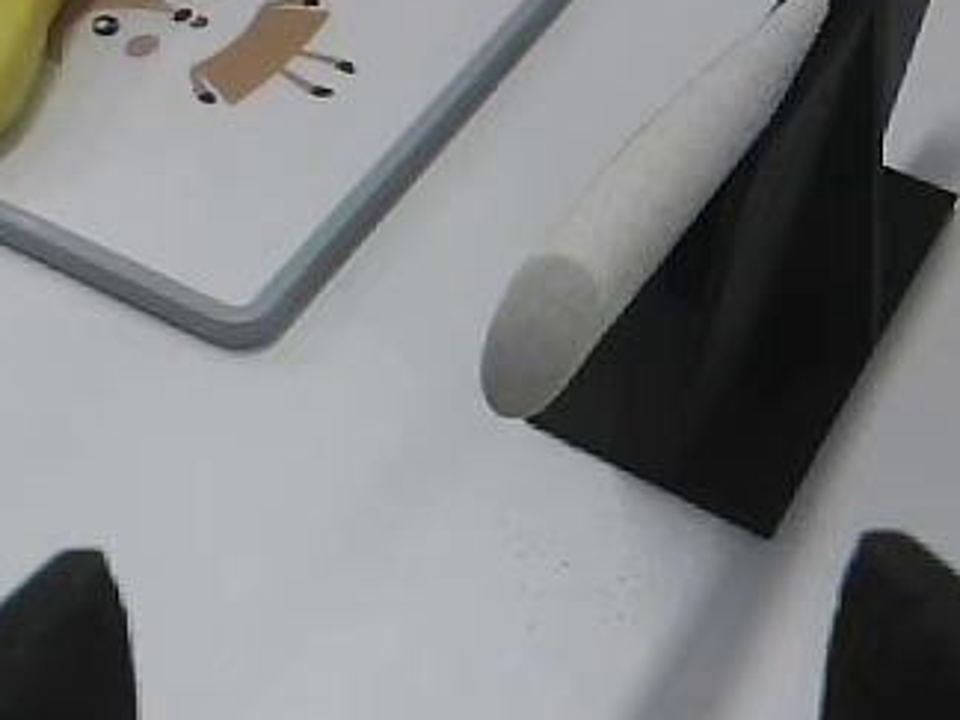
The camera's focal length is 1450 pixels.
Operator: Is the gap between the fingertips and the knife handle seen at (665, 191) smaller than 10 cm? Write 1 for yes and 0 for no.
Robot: 0
